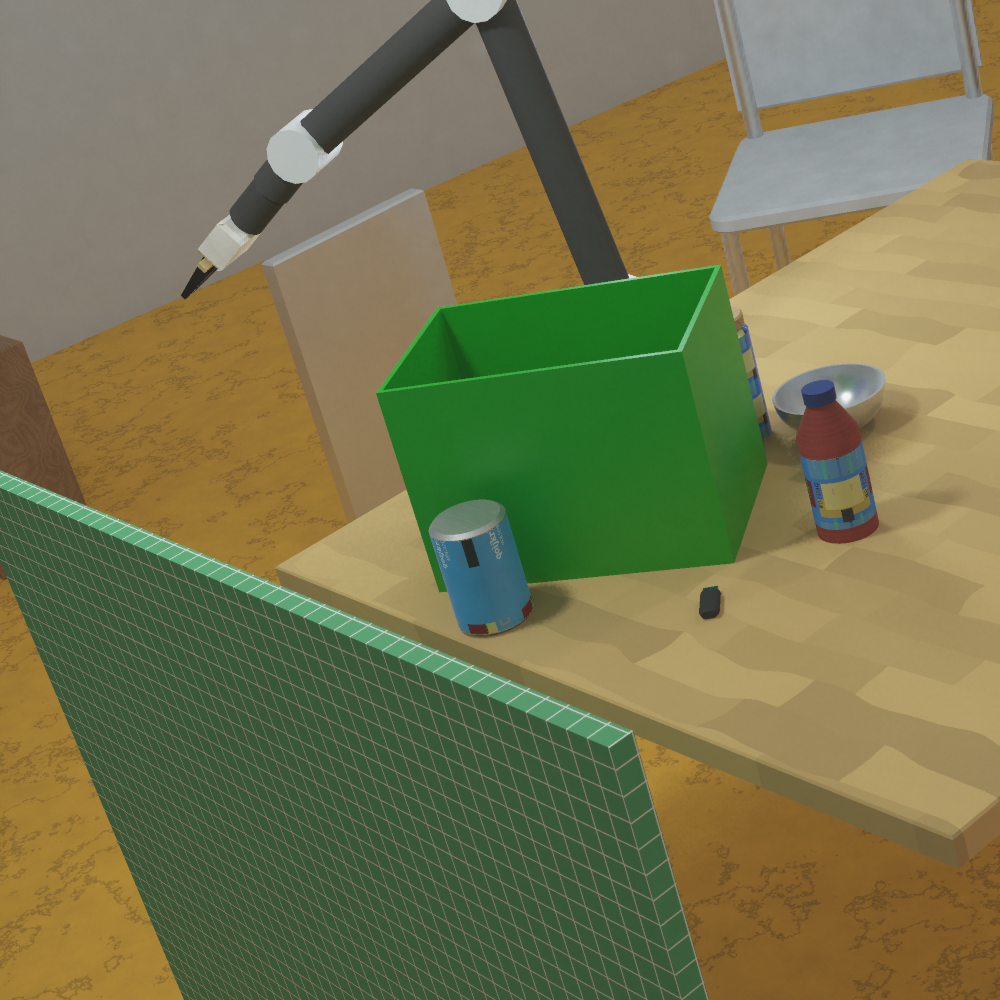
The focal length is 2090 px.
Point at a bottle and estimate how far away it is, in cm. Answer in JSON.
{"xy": [835, 467], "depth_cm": 189.2}
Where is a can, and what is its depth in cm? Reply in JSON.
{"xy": [481, 567], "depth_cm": 191.3}
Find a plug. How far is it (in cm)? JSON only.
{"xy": [709, 602], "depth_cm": 187.6}
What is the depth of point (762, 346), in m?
2.387
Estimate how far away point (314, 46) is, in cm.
528.1
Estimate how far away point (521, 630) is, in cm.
194.2
